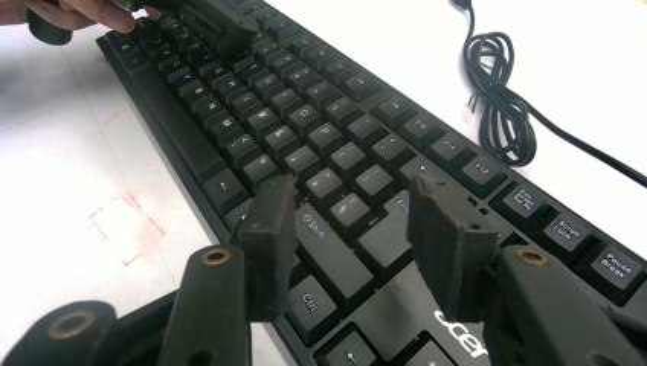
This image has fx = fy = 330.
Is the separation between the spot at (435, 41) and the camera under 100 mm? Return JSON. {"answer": false}
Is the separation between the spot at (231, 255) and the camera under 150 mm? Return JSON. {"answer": true}
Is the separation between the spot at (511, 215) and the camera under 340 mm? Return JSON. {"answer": true}
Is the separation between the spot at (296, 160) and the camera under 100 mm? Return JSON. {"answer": false}
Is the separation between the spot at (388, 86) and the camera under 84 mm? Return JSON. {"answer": false}
